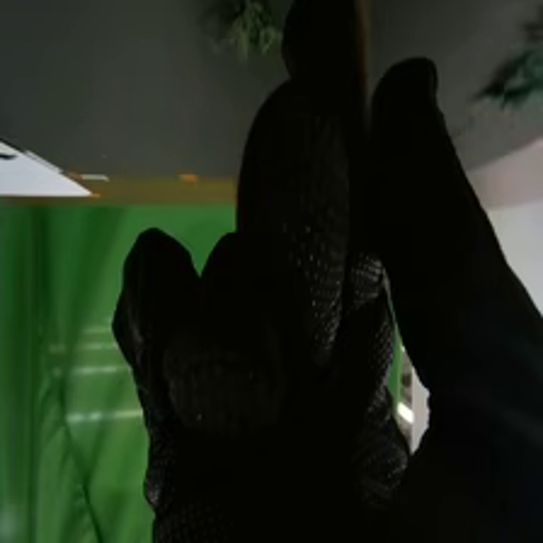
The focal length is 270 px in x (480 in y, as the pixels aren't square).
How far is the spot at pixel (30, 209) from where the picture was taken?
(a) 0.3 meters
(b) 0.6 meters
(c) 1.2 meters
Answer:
c
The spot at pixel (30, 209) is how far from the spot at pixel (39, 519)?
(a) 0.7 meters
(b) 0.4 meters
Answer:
a
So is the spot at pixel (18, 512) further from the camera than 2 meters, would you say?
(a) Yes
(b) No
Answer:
b
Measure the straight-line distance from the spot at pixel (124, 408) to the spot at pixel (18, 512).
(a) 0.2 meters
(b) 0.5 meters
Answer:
b
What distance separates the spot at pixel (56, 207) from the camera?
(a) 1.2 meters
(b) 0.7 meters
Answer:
a
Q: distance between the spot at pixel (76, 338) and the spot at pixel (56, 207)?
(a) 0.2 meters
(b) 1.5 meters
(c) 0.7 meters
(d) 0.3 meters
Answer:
d
